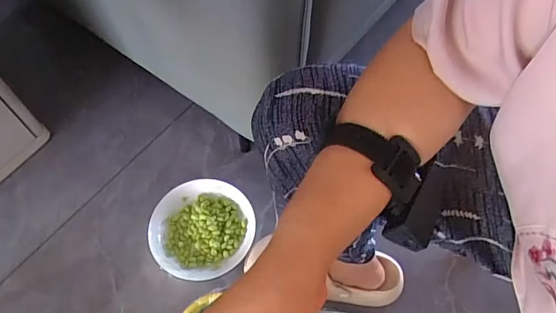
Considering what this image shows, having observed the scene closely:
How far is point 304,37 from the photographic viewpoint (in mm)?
617

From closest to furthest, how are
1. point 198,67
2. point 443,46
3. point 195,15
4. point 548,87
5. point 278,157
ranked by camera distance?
point 548,87 → point 443,46 → point 278,157 → point 195,15 → point 198,67

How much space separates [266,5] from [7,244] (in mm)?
658

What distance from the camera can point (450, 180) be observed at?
37.2 centimetres

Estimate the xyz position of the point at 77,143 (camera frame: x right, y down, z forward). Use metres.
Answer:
(-0.426, -0.028, 0.892)

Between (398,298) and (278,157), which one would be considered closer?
(278,157)

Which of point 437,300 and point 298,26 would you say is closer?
point 298,26

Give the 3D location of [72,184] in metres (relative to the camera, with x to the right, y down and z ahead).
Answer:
(-0.409, 0.056, 0.835)

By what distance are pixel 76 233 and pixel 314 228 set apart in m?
0.63

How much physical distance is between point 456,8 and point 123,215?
66.8cm

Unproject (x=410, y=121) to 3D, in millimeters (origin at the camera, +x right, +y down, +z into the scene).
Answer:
(96, -25, 309)

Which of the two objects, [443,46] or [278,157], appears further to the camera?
[278,157]

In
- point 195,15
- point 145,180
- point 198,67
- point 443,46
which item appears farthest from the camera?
point 145,180

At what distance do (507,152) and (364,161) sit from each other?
4.45 inches

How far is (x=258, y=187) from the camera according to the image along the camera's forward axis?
31.33 inches

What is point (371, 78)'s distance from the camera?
32.6 centimetres

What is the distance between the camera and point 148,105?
0.92 metres

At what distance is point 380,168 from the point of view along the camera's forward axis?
0.30m

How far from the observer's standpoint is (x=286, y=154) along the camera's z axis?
1.248ft

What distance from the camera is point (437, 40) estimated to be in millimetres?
300

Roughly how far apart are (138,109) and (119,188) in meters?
0.20

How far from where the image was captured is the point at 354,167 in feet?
0.94

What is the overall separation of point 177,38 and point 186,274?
1.236ft
